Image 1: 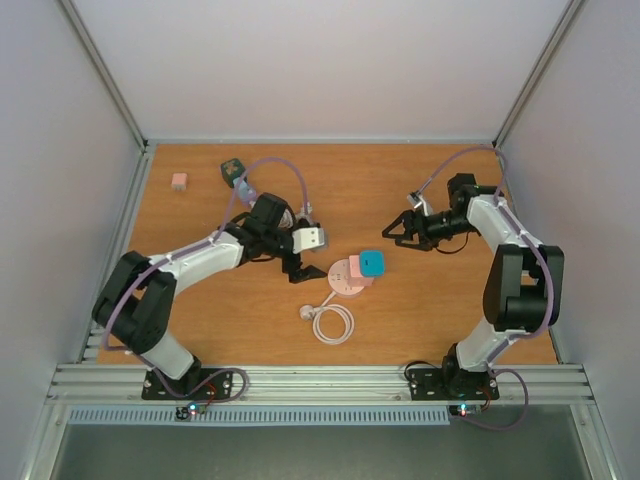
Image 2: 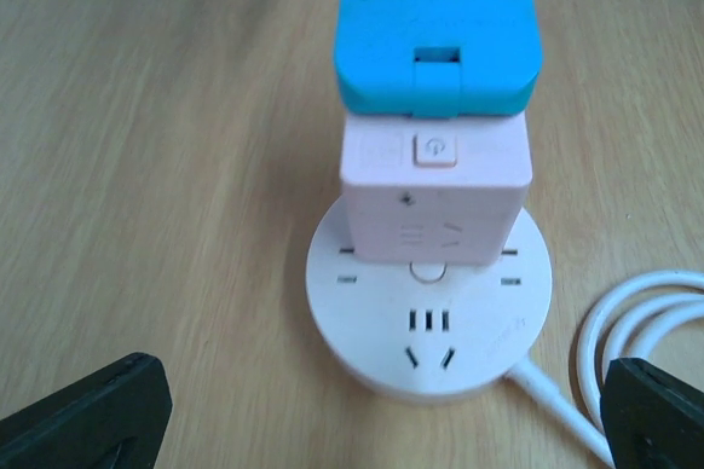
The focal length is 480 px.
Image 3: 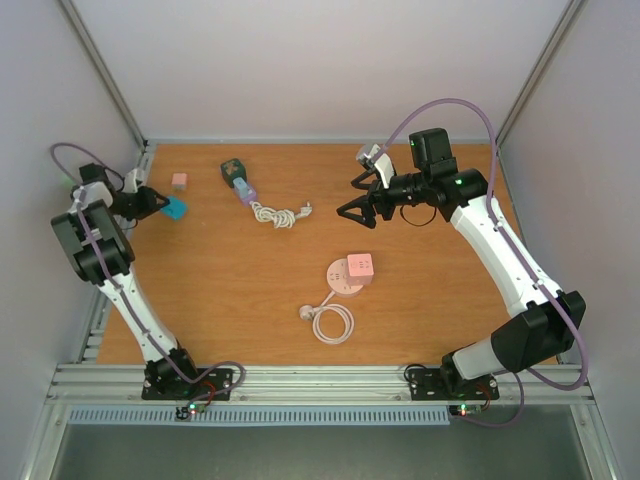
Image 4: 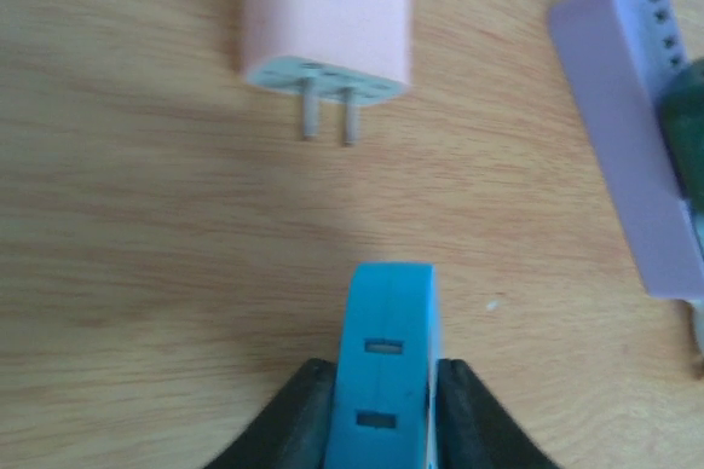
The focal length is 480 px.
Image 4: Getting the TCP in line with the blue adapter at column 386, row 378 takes 0.0 inches to the right and 0.4 inches up.
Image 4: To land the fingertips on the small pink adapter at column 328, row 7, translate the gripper 0.6 inches to the left, 2.7 inches up and 2.1 inches forward.
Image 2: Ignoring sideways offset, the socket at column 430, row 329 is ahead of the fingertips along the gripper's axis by 2.9 inches.
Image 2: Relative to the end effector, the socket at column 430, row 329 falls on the right.
